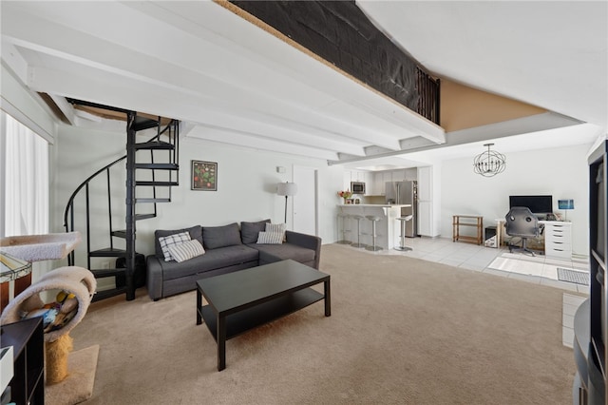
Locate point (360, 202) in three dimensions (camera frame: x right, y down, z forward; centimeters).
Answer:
(192, -2, 765)

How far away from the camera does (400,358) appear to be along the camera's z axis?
1789 mm

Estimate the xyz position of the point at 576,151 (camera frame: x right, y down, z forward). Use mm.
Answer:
(5818, -1086, 4824)

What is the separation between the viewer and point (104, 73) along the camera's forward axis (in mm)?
1916

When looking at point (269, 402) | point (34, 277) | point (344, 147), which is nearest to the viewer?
point (269, 402)

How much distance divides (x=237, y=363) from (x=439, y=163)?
7.31 m

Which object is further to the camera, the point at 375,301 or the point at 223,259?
the point at 223,259

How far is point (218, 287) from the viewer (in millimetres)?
2168

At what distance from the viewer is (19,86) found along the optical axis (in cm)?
183

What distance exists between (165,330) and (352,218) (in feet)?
15.9

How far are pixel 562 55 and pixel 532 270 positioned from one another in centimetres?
394

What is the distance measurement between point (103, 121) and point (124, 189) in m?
0.96

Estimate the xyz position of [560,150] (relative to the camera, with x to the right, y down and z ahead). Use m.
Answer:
(5.68, -1.15, 5.01)

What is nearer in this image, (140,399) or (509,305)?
(140,399)

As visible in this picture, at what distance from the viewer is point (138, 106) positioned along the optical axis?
2299 millimetres

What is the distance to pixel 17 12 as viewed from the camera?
1.26 m

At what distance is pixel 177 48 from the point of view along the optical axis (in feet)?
4.61

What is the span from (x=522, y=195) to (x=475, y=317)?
16.1ft

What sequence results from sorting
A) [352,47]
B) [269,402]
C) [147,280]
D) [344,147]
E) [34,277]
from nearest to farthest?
[269,402]
[352,47]
[34,277]
[147,280]
[344,147]

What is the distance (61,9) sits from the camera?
1114mm

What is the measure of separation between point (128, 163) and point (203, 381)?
103 inches

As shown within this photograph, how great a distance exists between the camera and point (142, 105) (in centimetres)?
231

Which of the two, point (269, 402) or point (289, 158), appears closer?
point (269, 402)
